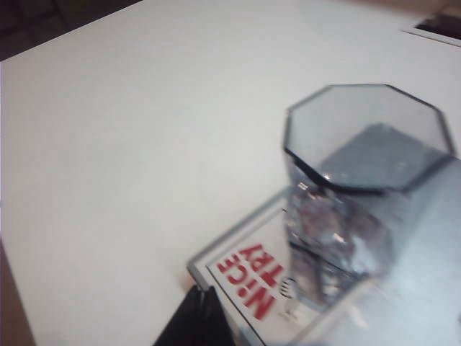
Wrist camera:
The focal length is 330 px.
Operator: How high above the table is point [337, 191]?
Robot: It's 0.124 metres up.
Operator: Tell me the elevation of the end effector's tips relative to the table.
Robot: The tips are 0.146 metres up.
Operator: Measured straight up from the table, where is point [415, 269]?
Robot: Its height is 0.021 metres.
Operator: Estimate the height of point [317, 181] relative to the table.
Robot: It's 0.126 metres up.
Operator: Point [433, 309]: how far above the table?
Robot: It's 0.020 metres up.
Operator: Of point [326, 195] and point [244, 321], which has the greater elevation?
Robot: Point [326, 195] is higher.
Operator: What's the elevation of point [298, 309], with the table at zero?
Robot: It's 0.020 metres up.
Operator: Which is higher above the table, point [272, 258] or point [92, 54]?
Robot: It's point [272, 258].
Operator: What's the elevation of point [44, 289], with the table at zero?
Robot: It's 0.000 metres up.
